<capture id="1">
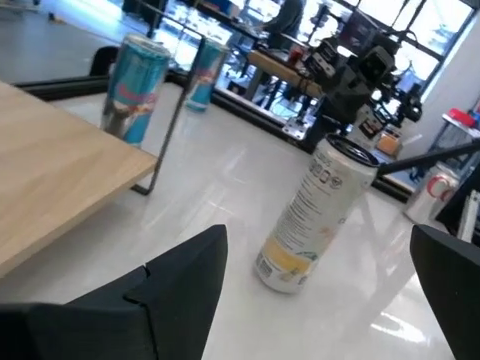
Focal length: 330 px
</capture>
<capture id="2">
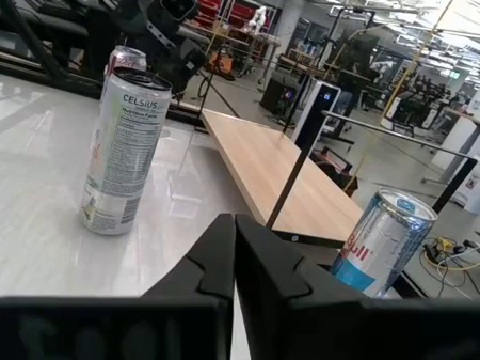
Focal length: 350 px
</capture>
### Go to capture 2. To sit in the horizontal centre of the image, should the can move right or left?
right

